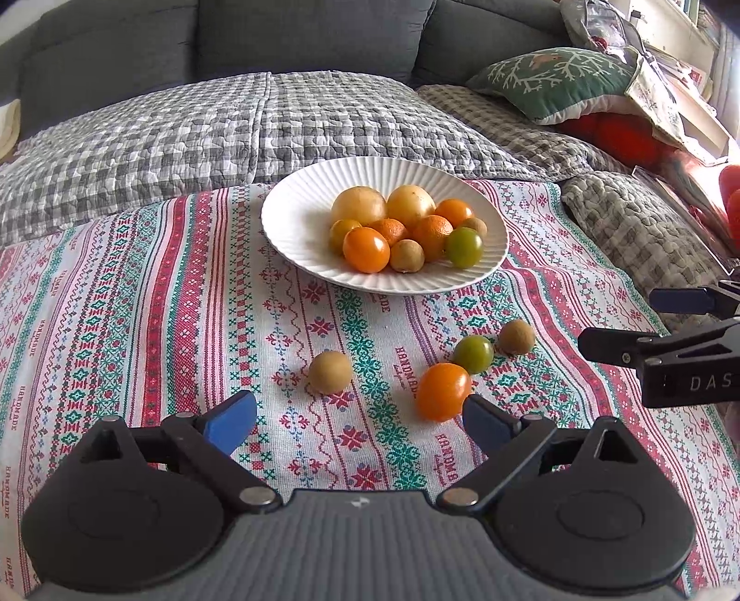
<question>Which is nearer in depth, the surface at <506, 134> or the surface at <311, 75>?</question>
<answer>The surface at <506, 134></answer>
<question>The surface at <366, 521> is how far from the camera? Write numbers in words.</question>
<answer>Six centimetres</answer>
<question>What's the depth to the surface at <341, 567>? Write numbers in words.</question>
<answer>Four centimetres</answer>
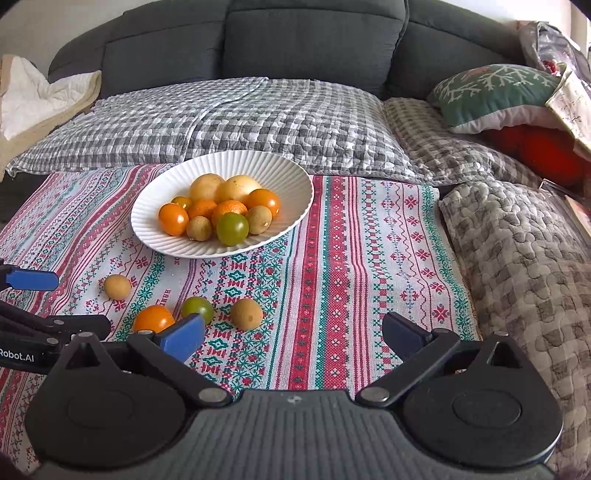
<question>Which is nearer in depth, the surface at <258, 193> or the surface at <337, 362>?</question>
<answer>The surface at <337, 362></answer>
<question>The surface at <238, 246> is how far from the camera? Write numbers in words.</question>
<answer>Twenty-four centimetres</answer>
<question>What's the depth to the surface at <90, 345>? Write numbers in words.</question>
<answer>Seven centimetres</answer>
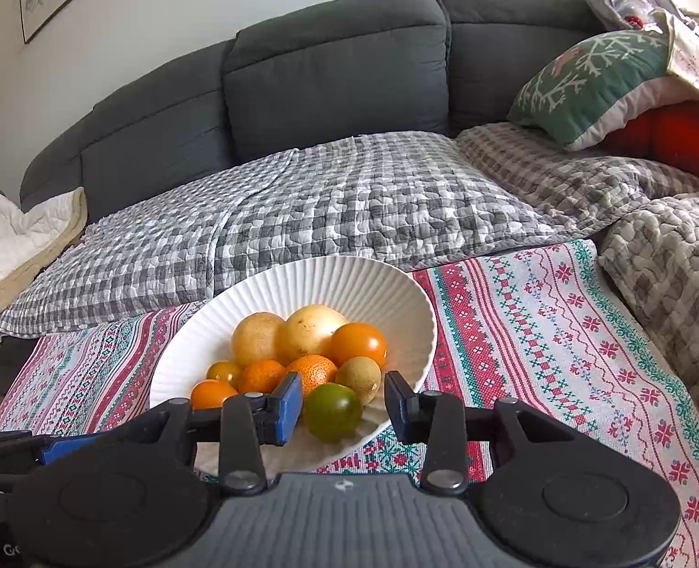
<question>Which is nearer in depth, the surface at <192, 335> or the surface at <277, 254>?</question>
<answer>The surface at <192, 335></answer>
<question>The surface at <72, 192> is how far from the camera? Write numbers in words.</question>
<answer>Eighty-six centimetres</answer>
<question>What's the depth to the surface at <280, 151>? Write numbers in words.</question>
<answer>Eighty centimetres</answer>
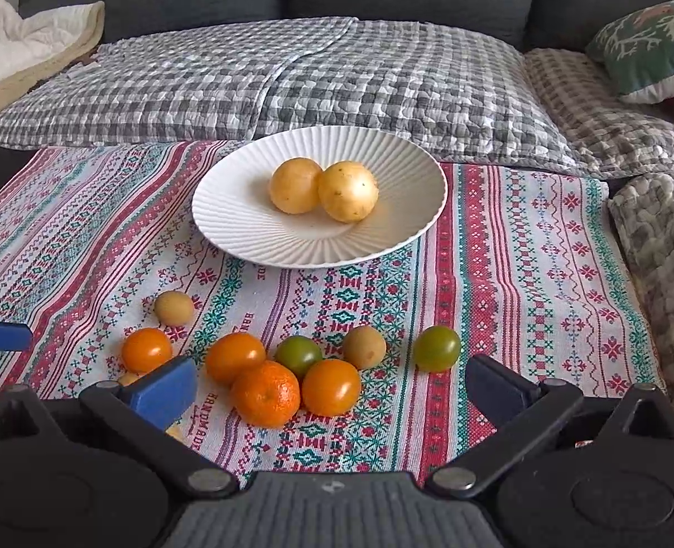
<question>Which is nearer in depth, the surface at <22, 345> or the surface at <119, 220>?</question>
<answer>The surface at <22, 345></answer>
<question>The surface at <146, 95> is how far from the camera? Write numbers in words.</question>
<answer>Fifty centimetres</answer>
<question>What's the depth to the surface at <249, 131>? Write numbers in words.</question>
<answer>Forty-six centimetres</answer>
